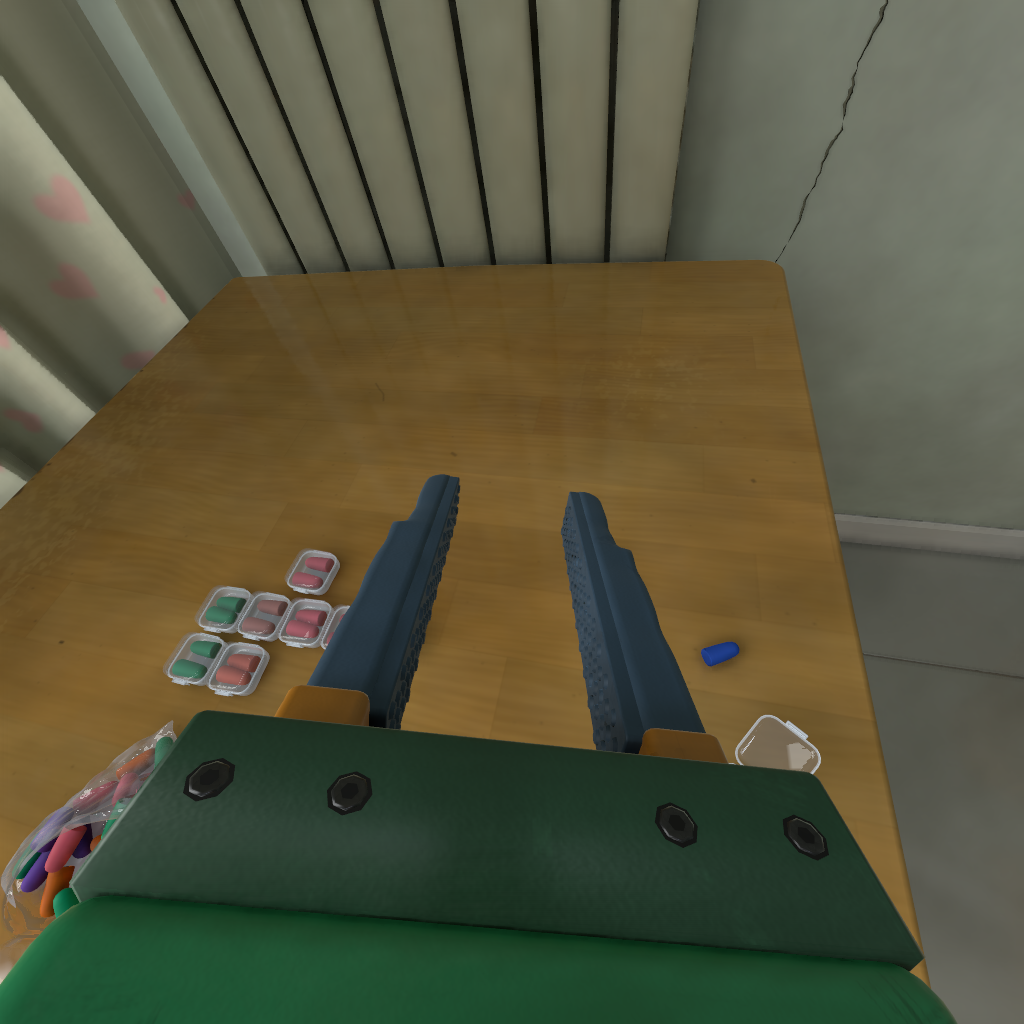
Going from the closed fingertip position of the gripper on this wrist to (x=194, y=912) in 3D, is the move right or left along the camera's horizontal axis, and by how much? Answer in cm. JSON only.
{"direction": "left", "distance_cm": 2.8}

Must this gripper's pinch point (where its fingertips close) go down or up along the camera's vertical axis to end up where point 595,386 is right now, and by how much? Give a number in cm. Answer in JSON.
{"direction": "up", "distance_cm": 13.1}

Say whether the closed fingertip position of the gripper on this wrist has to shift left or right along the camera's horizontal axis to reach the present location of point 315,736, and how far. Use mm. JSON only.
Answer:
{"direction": "left", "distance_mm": 24}

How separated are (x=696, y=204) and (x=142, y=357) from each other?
0.834m

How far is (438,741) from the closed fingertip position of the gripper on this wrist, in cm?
11.4

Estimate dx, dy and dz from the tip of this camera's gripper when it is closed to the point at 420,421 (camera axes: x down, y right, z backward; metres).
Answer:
(-0.094, -0.098, -0.334)

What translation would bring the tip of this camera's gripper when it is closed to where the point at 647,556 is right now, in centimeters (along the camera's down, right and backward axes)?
(3.8, 10.8, -20.6)

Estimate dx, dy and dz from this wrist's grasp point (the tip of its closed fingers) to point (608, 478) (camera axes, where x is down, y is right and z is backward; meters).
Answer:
(-0.028, 0.087, -0.257)

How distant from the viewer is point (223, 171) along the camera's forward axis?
0.662m

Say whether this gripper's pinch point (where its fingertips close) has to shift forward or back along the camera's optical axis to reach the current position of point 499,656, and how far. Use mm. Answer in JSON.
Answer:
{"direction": "forward", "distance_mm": 174}

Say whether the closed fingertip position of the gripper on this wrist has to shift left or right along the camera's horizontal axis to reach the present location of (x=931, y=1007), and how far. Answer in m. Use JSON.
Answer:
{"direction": "right", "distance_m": 0.037}

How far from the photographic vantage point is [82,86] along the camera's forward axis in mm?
612

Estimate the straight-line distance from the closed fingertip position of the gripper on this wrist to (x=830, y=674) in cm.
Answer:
27.3

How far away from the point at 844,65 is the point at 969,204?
247 mm

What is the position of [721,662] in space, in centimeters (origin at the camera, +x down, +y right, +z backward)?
(10.1, 14.1, -31.6)

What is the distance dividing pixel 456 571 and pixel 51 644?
1.152 feet

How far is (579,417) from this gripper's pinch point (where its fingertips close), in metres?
0.328

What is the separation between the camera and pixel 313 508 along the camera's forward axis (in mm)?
450

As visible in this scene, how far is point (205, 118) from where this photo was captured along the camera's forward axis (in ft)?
2.010

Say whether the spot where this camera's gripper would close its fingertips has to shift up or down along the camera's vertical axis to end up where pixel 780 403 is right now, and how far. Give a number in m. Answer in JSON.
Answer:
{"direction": "up", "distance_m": 0.102}
